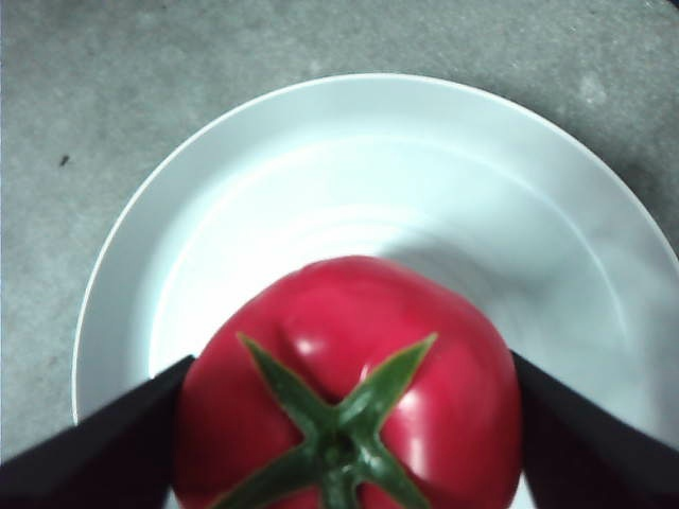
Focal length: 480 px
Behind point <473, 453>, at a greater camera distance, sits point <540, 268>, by 0.064 m.
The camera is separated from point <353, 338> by 0.085 m.
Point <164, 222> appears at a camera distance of 0.164 m.
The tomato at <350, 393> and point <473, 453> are 0.022 m apart.
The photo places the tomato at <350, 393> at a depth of 0.080 m.
